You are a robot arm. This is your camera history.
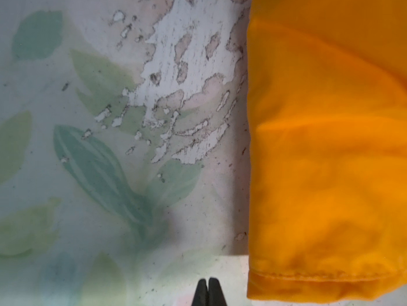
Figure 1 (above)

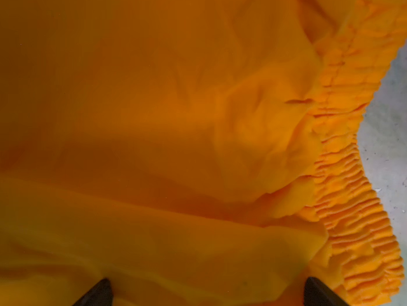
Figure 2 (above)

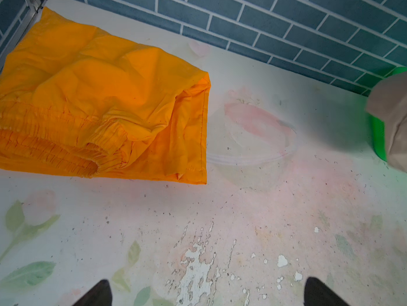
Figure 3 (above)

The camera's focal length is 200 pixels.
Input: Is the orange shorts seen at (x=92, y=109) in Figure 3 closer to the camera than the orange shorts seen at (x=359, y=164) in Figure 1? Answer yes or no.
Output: no
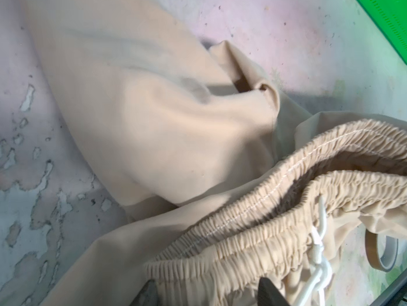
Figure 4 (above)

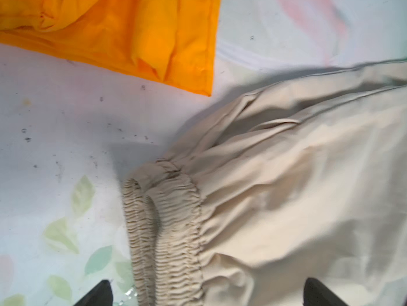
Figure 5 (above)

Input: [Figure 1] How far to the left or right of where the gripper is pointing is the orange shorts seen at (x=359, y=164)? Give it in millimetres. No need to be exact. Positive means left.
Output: -80
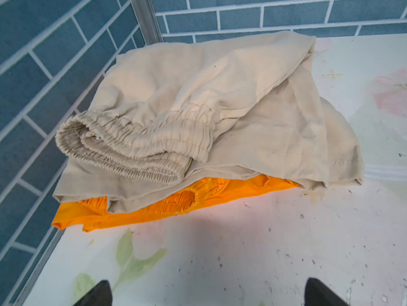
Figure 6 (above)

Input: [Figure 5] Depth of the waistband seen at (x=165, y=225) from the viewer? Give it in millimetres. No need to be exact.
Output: 143
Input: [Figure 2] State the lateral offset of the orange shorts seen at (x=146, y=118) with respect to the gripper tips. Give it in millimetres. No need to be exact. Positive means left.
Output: +28
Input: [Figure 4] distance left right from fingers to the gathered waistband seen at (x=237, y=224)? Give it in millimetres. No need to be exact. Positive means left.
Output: -18
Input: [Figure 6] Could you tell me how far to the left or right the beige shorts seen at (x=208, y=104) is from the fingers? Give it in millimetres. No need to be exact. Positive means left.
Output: -2
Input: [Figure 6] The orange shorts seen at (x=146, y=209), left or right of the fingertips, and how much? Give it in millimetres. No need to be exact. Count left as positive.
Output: +67
